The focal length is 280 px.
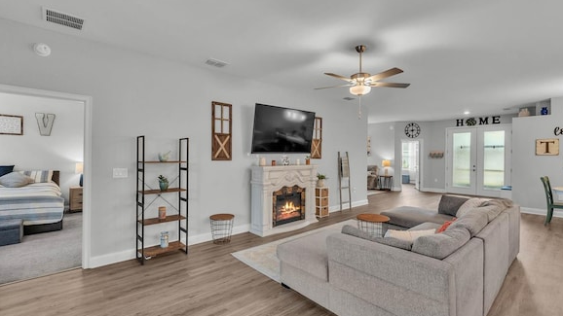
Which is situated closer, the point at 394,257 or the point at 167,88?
the point at 394,257

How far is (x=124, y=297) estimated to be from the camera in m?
2.71

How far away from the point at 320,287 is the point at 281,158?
10.4 ft

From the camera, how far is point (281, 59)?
154 inches

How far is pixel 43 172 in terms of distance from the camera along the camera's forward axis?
6289 mm

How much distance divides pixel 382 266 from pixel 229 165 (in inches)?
126

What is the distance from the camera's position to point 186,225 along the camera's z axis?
12.8 ft

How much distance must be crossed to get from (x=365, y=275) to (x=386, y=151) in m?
9.82

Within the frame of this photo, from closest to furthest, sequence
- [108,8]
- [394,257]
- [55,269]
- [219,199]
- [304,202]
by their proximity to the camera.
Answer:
[394,257] < [108,8] < [55,269] < [219,199] < [304,202]

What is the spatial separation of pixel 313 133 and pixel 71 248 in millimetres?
4542

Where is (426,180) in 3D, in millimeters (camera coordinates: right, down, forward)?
(5356, 826, 10465)

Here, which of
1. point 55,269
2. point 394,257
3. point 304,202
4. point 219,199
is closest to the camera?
point 394,257

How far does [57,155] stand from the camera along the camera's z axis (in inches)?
259

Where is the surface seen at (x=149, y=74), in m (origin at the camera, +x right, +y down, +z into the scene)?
(-1.79, -1.13, 3.77)

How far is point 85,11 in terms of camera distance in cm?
265

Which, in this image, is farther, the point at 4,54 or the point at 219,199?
the point at 219,199

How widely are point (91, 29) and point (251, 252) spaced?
3.30 m

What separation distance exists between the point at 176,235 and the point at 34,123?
5018 millimetres

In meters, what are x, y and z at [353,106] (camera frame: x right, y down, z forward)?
(1.80, -1.30, 7.06)

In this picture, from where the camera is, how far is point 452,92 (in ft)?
19.2

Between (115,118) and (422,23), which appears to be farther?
(115,118)

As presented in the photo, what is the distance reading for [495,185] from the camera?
29.2 ft

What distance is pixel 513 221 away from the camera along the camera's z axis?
11.2ft
